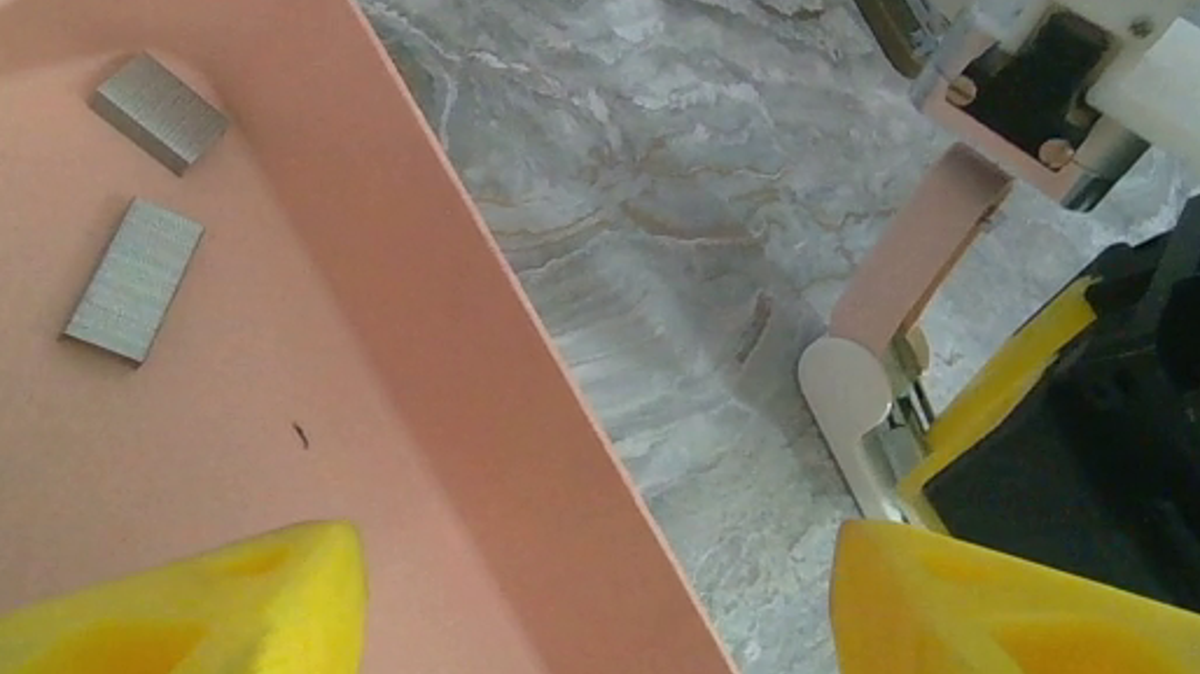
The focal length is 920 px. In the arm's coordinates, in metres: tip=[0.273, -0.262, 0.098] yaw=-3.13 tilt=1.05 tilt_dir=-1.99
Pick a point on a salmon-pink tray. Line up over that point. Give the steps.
Salmon-pink tray: pixel (423, 297)
Going straight down, the gripper lands at: (312, 616)
Offset right in the picture ~ 0.004 m
Offset up in the picture ~ 0.050 m
Picture right, in the arm's axes = (cos(yaw), sin(yaw)) = (cos(-3.13), sin(-3.13)) = (-1.000, -0.012)
Picture up, in the arm's axes = (-sin(yaw), cos(yaw)) = (0.012, -1.000)
Move = offset right * picture right + offset up * picture up = 0.004 * (-1.000, -0.012) + 0.050 * (0.012, -1.000) = (-0.003, -0.050) m
New position = tip + move = (0.273, -0.262) + (-0.003, -0.050) = (0.270, -0.312) m
Distance to move = sqrt((-0.003)**2 + (-0.050)**2) = 0.050 m
Already lined up (within 0.02 m)? 0.050 >= 0.02, so no
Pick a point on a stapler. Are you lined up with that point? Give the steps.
Stapler: pixel (925, 250)
Going straight down, the gripper lands at: (312, 616)
Offset right in the picture ~ 0.118 m
Offset up in the picture ~ 0.082 m
Picture right, in the arm's axes = (cos(yaw), sin(yaw)) = (cos(-3.13), sin(-3.13)) = (-1.000, -0.012)
Picture up, in the arm's axes = (-sin(yaw), cos(yaw)) = (0.012, -1.000)
Move = offset right * picture right + offset up * picture up = 0.118 * (-1.000, -0.012) + 0.082 * (0.012, -1.000) = (-0.117, -0.083) m
New position = tip + move = (0.273, -0.262) + (-0.117, -0.083) = (0.156, -0.345) m
Distance to move = sqrt((-0.117)**2 + (-0.083)**2) = 0.143 m
Lined up (within 0.02 m)? 0.143 >= 0.02, so no
